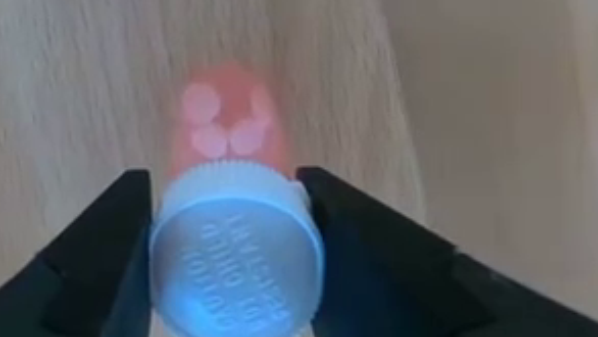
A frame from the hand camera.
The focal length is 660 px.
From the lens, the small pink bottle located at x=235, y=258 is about 9 centimeters away.
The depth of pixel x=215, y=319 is 9 centimeters.
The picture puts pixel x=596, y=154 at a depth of 20 centimeters.
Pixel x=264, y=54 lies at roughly 15 centimeters from the camera.
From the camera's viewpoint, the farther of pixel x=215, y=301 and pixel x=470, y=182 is pixel x=470, y=182.
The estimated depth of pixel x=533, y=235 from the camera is 21 centimeters.
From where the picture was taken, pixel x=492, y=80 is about 19 centimeters away.
